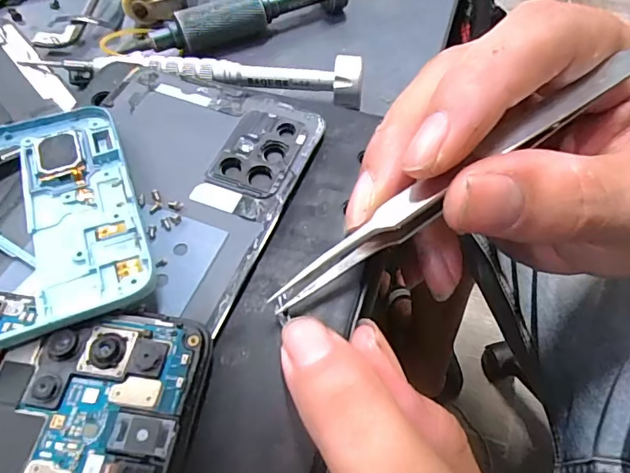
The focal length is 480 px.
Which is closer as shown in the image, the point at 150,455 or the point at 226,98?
the point at 150,455

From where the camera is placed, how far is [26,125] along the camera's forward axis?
14.8cm

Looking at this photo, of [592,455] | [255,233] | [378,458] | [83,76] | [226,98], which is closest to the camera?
[378,458]

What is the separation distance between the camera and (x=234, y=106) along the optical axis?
6.32 inches

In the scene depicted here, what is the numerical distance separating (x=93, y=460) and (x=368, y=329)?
64mm

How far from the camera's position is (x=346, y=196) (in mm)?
143

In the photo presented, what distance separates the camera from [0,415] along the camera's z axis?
10.3 centimetres

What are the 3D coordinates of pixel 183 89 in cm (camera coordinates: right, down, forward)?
(-4.5, -5.0, 16.5)

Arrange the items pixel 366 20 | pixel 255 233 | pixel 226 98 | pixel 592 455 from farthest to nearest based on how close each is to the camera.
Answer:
pixel 592 455, pixel 366 20, pixel 226 98, pixel 255 233

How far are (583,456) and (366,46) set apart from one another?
1.099 ft

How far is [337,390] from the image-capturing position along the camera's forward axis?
97 millimetres

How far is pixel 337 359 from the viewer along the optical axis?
104 mm

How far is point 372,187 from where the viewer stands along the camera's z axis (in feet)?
0.402

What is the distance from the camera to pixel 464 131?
109 millimetres

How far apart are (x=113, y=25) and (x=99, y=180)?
0.103 m

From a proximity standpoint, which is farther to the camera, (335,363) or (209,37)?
(209,37)

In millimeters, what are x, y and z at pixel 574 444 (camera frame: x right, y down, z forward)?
(199, 159, 363)

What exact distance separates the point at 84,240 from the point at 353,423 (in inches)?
3.24

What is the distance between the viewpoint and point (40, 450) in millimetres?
100

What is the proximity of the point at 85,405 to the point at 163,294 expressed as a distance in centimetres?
3.2

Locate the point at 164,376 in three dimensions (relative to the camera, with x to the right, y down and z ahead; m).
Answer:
(-0.033, 0.031, 0.107)

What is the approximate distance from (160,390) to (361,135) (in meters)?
0.096

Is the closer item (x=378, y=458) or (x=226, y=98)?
(x=378, y=458)
